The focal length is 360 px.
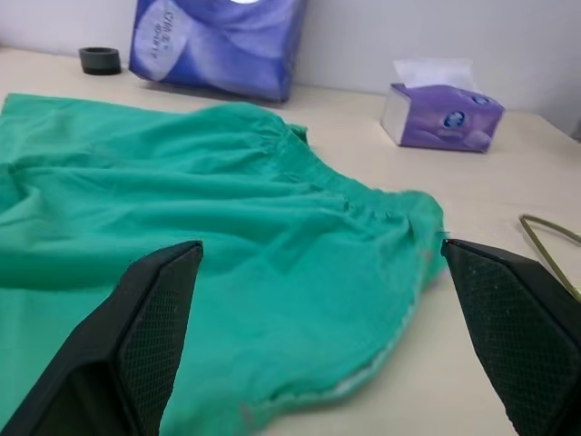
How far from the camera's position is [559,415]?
0.06 m

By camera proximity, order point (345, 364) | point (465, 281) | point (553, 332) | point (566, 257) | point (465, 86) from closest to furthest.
point (553, 332) → point (465, 281) → point (345, 364) → point (566, 257) → point (465, 86)

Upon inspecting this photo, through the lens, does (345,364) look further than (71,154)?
No

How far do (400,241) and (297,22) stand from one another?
1.352 feet

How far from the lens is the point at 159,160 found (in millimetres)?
332

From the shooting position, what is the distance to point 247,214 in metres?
0.25

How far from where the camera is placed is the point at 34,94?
0.47 m

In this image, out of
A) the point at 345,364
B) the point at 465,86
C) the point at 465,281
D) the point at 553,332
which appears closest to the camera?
the point at 553,332

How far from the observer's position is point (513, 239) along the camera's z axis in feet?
0.91

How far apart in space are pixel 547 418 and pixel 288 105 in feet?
1.71

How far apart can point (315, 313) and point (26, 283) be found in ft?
0.51

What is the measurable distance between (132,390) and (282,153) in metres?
0.29

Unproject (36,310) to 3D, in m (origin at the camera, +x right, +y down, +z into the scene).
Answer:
(-0.126, 0.046, 0.177)

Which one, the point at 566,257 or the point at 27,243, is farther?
the point at 566,257

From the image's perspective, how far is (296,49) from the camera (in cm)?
55.1

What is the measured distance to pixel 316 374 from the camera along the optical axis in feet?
0.50

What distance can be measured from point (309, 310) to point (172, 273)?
0.413 ft

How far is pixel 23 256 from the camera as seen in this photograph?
0.19 meters

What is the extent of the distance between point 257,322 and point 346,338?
0.05 m

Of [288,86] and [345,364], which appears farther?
[288,86]

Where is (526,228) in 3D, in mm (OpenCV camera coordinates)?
(198, 8, 293)

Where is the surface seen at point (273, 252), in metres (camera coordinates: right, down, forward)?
(-0.009, 0.022, 0.237)

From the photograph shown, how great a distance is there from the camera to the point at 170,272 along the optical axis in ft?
0.26
